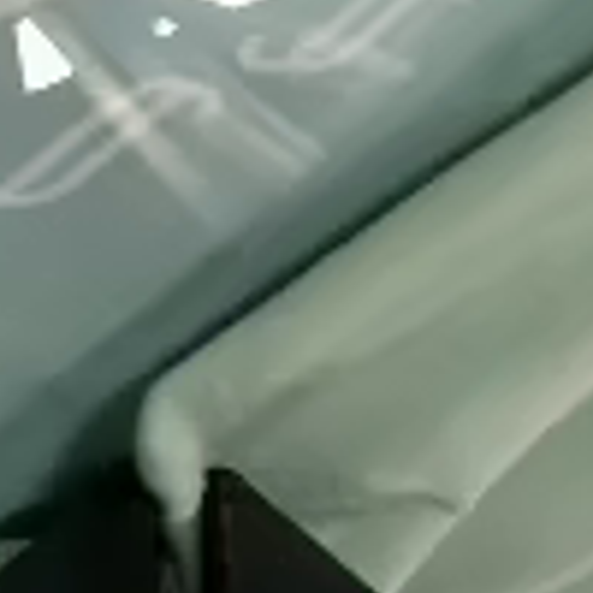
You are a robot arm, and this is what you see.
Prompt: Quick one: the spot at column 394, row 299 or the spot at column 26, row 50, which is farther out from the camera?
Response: the spot at column 394, row 299

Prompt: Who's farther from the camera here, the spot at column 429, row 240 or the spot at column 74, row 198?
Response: the spot at column 429, row 240

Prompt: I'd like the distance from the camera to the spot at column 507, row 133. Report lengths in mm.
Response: 193 millimeters

